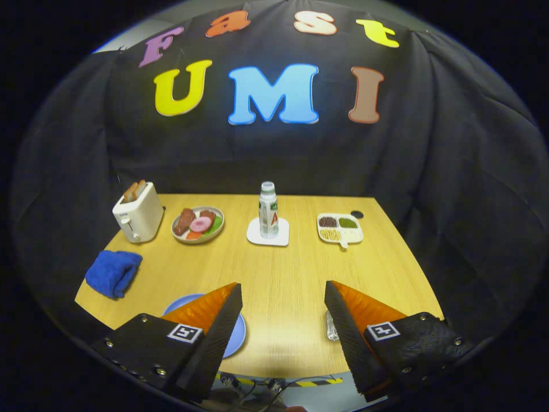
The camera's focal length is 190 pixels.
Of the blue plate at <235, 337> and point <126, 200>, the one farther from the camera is point <126, 200>.
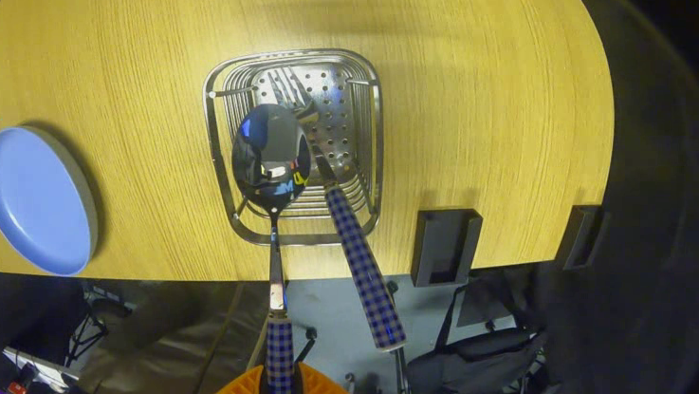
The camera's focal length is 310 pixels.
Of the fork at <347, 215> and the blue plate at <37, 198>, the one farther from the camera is the blue plate.
